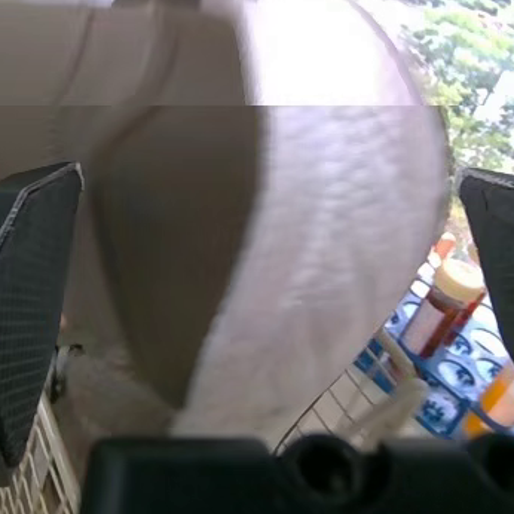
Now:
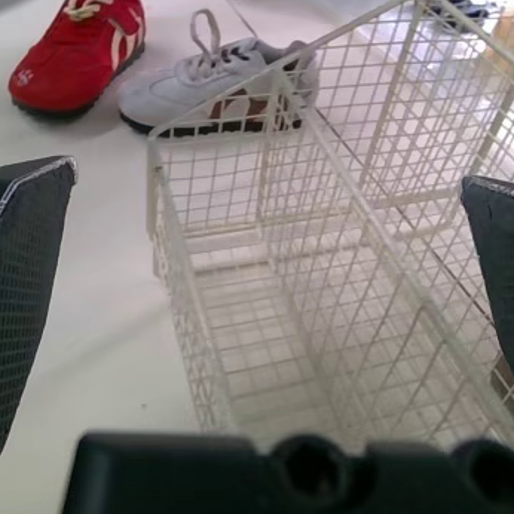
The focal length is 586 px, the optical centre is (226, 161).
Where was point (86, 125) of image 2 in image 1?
out of view
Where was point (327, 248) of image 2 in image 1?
out of view
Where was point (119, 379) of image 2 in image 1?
out of view
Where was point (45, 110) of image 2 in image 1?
out of view
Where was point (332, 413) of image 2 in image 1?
out of view
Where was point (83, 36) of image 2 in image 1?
out of view
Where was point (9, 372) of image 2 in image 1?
on the gripper
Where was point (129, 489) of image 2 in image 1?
on the gripper
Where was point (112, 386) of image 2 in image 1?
out of view
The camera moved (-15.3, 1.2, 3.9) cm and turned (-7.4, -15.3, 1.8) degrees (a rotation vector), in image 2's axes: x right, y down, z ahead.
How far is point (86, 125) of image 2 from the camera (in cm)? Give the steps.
Same point in image 1: out of view, so can't triangulate
Estimated depth ≈ 45.6 cm
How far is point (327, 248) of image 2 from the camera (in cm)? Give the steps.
Same point in image 1: out of view, so can't triangulate
Estimated depth ≈ 35.6 cm
